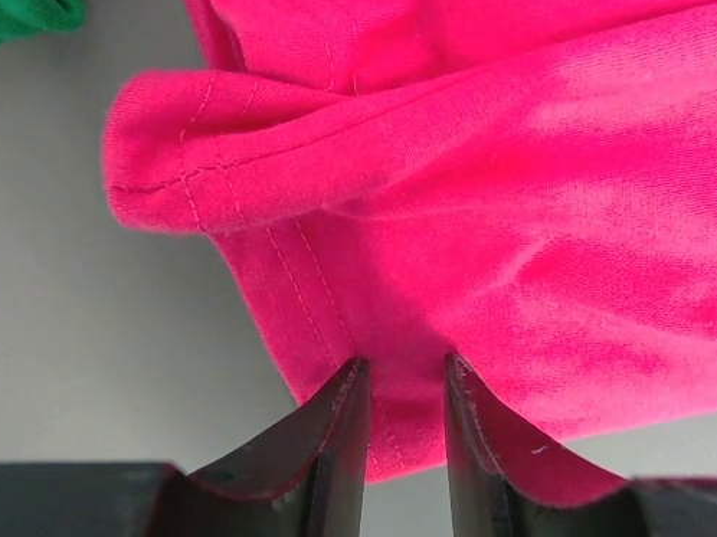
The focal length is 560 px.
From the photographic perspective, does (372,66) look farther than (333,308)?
No

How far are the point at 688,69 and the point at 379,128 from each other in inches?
2.42

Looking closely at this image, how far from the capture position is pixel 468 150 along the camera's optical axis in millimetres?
116

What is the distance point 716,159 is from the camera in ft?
0.379

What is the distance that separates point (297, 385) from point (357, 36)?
0.083m

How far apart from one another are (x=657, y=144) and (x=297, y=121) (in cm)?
7.5

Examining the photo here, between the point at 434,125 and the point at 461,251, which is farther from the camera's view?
the point at 461,251

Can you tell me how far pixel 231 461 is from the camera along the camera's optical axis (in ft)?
0.263

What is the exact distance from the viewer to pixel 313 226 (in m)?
0.131

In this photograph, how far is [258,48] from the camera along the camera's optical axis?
0.352 ft

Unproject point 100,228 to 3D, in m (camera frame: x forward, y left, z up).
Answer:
(0.141, 0.062, 0.010)

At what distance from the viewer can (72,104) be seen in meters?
0.131

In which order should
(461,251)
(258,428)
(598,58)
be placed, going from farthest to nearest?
(258,428), (461,251), (598,58)

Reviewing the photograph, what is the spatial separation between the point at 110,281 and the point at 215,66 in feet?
0.204

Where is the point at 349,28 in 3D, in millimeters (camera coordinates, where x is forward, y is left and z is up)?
(109, 2, 45)

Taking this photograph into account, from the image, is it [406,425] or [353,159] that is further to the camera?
[406,425]

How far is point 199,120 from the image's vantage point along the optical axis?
104 millimetres

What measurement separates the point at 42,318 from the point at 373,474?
9.7 centimetres

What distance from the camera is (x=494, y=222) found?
0.408 ft

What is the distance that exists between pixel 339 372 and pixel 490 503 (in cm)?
7.1

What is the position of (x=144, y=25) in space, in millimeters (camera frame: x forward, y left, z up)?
(123, 45, 51)

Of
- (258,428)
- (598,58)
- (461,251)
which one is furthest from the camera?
(258,428)

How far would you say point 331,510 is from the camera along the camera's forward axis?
0.082 meters
